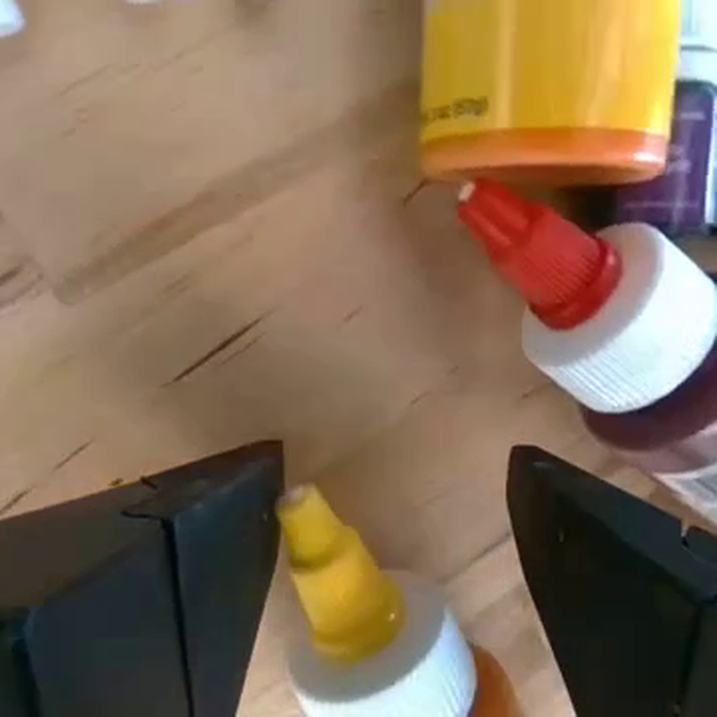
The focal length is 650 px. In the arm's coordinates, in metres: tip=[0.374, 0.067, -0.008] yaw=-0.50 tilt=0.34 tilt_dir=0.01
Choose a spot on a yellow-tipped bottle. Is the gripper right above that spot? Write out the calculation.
Yellow-tipped bottle: at (347, 604)
Where the gripper would land: (396, 458)
Error right in the image ≈ -0.014 m
Error up in the image ≈ -0.016 m
Image right, in the arm's axes = (cos(yaw), sin(yaw)) = (cos(-0.50), sin(-0.50)) = (0.878, -0.479)
Image up, in the arm's axes = (-sin(yaw), cos(yaw)) = (0.479, 0.878)
Move = error right * image right + error up * image up = -0.014 * (0.878, -0.479) + (-0.016) * (0.479, 0.878) = (-0.020, -0.007) m
Goal = tip + move = (0.374, 0.067) + (-0.020, -0.007) = (0.354, 0.060) m
Distance to move = sqrt((-0.020)^2 + (-0.007)^2) = 0.021 m
Lined up (within 0.02 m)? 0.021 >= 0.02, so no
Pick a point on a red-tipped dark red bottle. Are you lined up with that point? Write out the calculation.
Red-tipped dark red bottle: at (690, 359)
Where the gripper would land: (396, 458)
Error right in the image ≈ 0.029 m
Error up in the image ≈ 0.023 m
Image right, in the arm's axes = (cos(yaw), sin(yaw)) = (cos(-0.50), sin(-0.50)) = (0.878, -0.479)
Image up, in the arm's axes = (-sin(yaw), cos(yaw)) = (0.479, 0.878)
Move = error right * image right + error up * image up = 0.029 * (0.878, -0.479) + 0.023 * (0.479, 0.878) = (0.036, 0.006) m
Goal = tip + move = (0.374, 0.067) + (0.036, 0.006) = (0.410, 0.073) m
Distance to move = sqrt(0.036^2 + 0.006^2) = 0.036 m
Lined up (within 0.02 m)? 0.036 >= 0.02, so no
